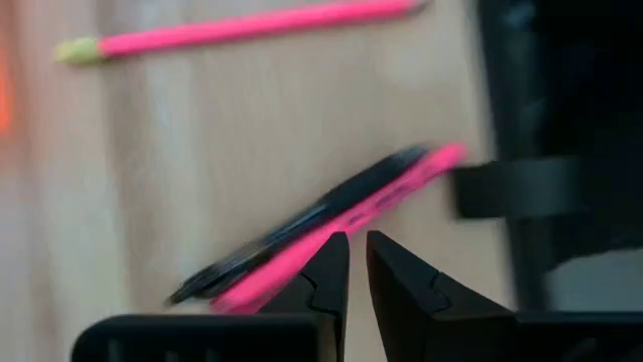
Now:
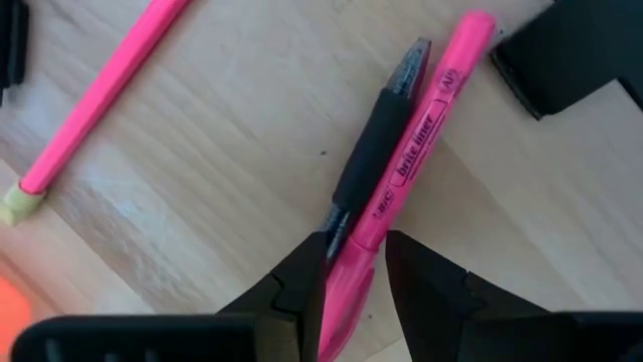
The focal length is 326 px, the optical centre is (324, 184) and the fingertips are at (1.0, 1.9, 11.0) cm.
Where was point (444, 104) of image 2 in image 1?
[417, 181]
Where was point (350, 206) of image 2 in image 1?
[330, 209]
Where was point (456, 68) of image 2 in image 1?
[433, 167]
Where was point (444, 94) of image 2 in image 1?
[420, 176]
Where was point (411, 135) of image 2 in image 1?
[391, 187]
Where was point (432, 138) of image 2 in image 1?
[401, 196]
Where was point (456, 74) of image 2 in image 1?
[432, 170]
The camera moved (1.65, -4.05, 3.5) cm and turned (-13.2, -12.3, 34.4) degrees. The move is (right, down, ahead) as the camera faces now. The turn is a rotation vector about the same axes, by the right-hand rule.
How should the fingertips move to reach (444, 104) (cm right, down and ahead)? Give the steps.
In image 1: (417, 181)
Lens distortion: small
Without the rotation = (417, 181) rotated by (13.2, 12.3, -34.4) degrees = (457, 22)
Parallax in y = 22 − 104 = -82 px
Pixels from centre = 22 − 184 = -162 px
Depth = (focal length × move down − pixels from centre × move ahead) ÷ parallax = (326 × (-4.05) − (-162) × 3.5) ÷ (-82) = (-1320.3 − (-567)) ÷ (-82) = -753.3 ÷ (-82) = 9.2 cm
Right of the camera = (x − centre x) × depth ÷ focal length = (444 − 324) × 9.2 ÷ 326 = 3.4 cm
Down from the camera = (y − centre y) × depth ÷ focal length = (104 − 184) × 9.2 ÷ 326 = -2.3 cm
Offset = (right, down, depth) − fingertips = (3.4, -2.3, 9.2) − (1.0, 1.9, 11.0) = (2.4, -4.2, -1.8) cm
Between the fingers? no
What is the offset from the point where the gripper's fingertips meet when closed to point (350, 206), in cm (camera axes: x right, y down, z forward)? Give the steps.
In image 1: (330, 209)
Lens distortion: small
Without the rotation = (330, 209) rotated by (13.2, 12.3, -34.4) degrees = (389, 108)
Parallax in y = 108 − 206 = -98 px
Pixels from centre = 108 − 184 = -76 px
Depth = (focal length × move down − pixels from centre × move ahead) ÷ parallax = (326 × (-4.05) − (-76) × 3.5) ÷ (-98) = (-1320.3 − (-266)) ÷ (-98) = -1054.3 ÷ (-98) = 10.8 cm
Right of the camera = (x − centre x) × depth ÷ focal length = (350 − 324) × 10.8 ÷ 326 = 0.9 cm
Down from the camera = (y − centre y) × depth ÷ focal length = (206 − 184) × 10.8 ÷ 326 = 0.7 cm
Offset = (right, down, depth) − fingertips = (0.9, 0.7, 10.8) − (1.0, 1.9, 11.0) = (-0.1, -1.2, -0.2) cm
Between the fingers? maybe
